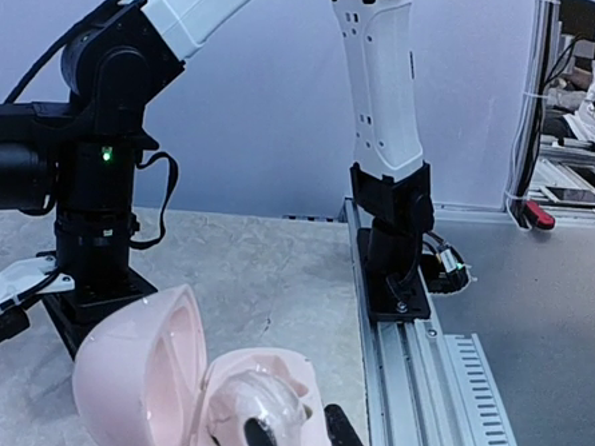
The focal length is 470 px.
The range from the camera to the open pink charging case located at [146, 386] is 6.3cm.
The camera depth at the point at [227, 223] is 68.2cm.
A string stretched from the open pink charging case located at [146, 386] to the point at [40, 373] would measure 40.2cm.
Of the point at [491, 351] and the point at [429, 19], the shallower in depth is the point at [491, 351].
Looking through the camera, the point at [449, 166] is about 74.8cm away.
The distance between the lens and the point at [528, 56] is 65.8cm.
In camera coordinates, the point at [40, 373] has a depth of 38.1cm.
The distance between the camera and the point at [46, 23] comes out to 65.0cm.
